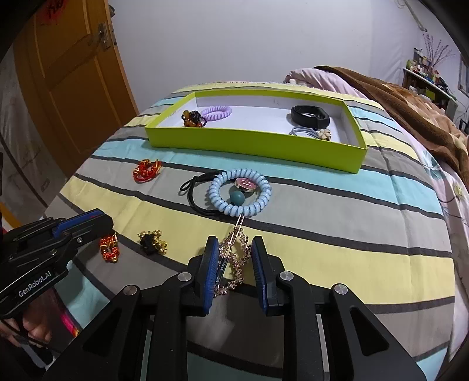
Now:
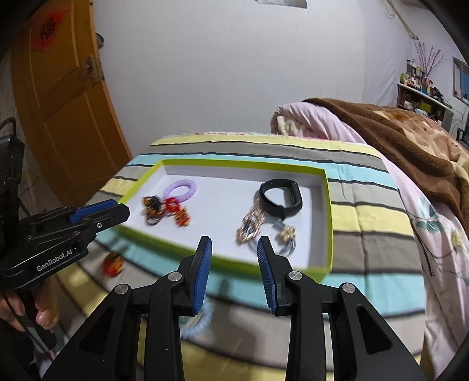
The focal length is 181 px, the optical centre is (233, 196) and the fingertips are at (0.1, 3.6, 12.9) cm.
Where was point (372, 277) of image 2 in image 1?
[397, 177]
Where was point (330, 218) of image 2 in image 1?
[356, 124]
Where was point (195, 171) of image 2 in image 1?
[226, 101]
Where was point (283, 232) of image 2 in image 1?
[321, 133]
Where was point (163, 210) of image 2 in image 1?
[203, 124]
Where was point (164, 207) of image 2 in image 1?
[203, 121]
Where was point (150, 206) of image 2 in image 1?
[189, 119]
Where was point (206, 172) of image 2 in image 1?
[238, 101]
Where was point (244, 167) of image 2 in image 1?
[274, 96]
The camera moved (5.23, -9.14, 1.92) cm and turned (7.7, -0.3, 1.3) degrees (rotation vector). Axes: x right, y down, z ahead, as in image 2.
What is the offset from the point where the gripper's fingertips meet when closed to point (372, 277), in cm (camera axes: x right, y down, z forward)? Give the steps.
In image 1: (397, 177)
Lens distortion: too large to triangulate
Depth ≈ 13.2 cm
Right of the camera ≈ 14.5 cm
Down from the camera ≈ 8.4 cm
From the fingertips = (right, down, depth) - fingertips = (14.5, 8.4, 13.2) - (0.1, 3.6, 12.9) = (14.4, 4.8, 0.3) cm
Between the fingers? no
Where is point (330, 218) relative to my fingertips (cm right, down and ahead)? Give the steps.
In image 1: (356, 124)
Lens distortion: too large to triangulate
Depth ≈ 16.2 cm
Right of the camera ≈ 9.8 cm
Down from the camera ≈ 2.2 cm
From the fingertips = (right, down, depth) - fingertips = (9.8, 2.2, 16.2) - (0.1, 3.6, 12.9) = (9.7, -1.4, 3.3) cm
Between the fingers? no
